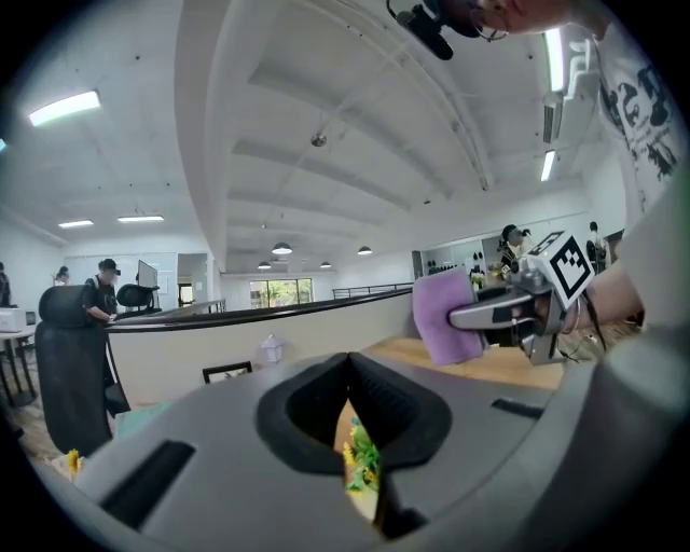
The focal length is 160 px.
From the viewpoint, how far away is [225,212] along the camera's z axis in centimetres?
355.6

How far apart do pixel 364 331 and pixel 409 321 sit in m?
0.444

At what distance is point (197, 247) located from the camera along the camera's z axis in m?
3.402

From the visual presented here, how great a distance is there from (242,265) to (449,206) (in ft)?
24.103

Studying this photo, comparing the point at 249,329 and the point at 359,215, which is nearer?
the point at 249,329

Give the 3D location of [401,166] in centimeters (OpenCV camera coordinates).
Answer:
(128.1, -242.8, 319.4)

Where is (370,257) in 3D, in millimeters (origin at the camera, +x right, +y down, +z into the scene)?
(966, -622, 6147)

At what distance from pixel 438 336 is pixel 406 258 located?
597.6 cm

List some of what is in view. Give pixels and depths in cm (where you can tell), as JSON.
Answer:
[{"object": "cloth", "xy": [445, 317], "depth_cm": 20.0}, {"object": "plant", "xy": [359, 460]}]

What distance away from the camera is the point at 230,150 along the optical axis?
2123mm

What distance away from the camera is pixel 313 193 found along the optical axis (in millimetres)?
3843

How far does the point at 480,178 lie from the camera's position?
9.791 feet

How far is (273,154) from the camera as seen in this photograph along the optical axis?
8.244 ft

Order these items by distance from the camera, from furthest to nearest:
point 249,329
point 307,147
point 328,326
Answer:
1. point 307,147
2. point 328,326
3. point 249,329

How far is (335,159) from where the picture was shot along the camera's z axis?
9.529ft

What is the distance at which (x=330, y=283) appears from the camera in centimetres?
564.8

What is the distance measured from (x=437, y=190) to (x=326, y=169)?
295.1 centimetres

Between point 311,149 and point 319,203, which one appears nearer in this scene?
point 311,149
